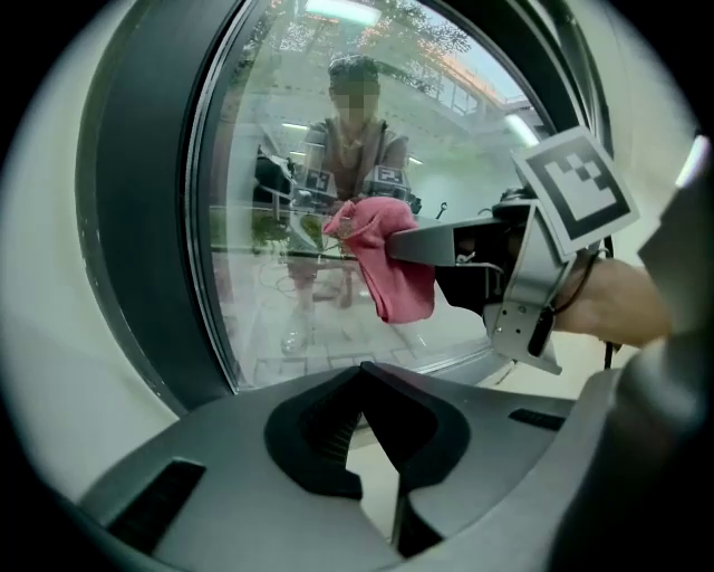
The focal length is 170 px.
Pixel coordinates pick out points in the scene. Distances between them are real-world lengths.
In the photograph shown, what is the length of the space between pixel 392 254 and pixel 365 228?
0.116 ft

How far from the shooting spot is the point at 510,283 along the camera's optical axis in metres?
0.084

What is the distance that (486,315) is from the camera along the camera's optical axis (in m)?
0.117

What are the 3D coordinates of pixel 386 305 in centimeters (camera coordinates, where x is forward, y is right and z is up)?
(16.0, 2.7, -2.3)

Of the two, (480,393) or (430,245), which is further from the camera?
(430,245)

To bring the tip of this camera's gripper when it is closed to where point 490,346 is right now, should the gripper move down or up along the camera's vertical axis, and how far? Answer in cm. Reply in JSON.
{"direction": "down", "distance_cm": 20.6}

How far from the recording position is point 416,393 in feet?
0.211

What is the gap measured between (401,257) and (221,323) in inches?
11.68

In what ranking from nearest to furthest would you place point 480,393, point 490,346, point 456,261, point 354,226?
1. point 480,393
2. point 456,261
3. point 354,226
4. point 490,346

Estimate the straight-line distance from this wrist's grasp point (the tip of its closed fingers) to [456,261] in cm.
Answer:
9.2

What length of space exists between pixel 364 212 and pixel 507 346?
16.7 cm

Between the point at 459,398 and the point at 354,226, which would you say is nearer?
the point at 459,398

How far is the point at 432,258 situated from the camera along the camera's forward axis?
0.124m

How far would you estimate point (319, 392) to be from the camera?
69 millimetres

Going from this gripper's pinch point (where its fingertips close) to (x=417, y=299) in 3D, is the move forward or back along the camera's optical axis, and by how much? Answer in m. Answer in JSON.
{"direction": "forward", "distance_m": 0.054}

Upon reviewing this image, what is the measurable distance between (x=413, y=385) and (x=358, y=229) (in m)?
0.134

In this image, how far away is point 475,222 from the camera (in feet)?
0.307

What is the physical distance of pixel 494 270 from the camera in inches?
4.01

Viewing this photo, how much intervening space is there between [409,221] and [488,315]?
0.108 m

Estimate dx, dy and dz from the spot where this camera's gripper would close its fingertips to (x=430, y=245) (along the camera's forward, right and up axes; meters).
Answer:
(0.014, 0.048, 0.082)

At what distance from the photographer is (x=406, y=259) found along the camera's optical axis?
0.145m

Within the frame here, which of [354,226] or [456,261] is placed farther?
[354,226]

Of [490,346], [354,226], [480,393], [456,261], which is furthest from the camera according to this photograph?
[490,346]

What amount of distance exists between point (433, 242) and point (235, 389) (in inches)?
15.48

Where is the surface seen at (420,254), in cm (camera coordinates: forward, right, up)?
(13.3, 5.0, 2.3)

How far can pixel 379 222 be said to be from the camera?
0.154m

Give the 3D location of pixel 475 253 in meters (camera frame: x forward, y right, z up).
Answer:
(0.105, 0.083, 0.021)
